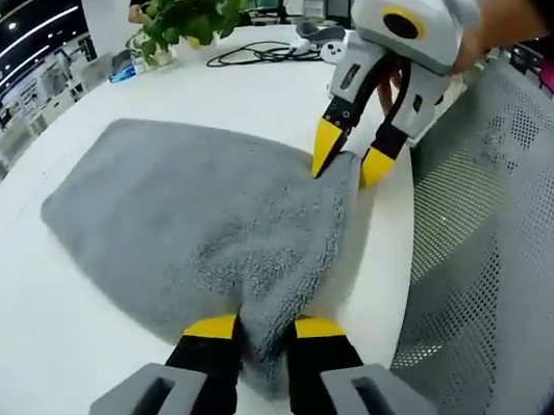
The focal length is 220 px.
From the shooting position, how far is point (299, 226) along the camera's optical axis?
156 millimetres

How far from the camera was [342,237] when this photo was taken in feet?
0.475

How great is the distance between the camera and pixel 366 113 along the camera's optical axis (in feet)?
0.905

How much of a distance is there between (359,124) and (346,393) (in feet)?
0.923

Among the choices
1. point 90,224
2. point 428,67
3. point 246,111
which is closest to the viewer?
point 428,67

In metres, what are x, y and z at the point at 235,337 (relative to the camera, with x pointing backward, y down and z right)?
(-0.088, 0.060, -0.019)

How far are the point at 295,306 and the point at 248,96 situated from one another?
316 millimetres

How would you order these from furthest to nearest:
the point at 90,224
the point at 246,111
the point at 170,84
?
the point at 170,84 → the point at 246,111 → the point at 90,224

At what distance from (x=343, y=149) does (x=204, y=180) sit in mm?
145

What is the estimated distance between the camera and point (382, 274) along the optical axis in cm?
14.0

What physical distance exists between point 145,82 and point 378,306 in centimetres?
71.5

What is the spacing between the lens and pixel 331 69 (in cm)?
40.8

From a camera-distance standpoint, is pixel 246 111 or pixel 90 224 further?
pixel 246 111

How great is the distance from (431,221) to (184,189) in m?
0.213

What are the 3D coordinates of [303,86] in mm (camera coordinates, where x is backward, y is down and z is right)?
(-335, -206, 45)

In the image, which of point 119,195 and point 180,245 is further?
point 119,195

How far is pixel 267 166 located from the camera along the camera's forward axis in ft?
0.650

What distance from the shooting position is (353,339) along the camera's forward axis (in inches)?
4.49

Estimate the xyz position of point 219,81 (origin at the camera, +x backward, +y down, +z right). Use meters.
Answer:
(-0.380, -0.253, -0.114)

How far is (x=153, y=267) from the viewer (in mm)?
138

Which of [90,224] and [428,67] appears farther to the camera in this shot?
[90,224]

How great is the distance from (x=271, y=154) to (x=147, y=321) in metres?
0.179

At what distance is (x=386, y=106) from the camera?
0.186 m
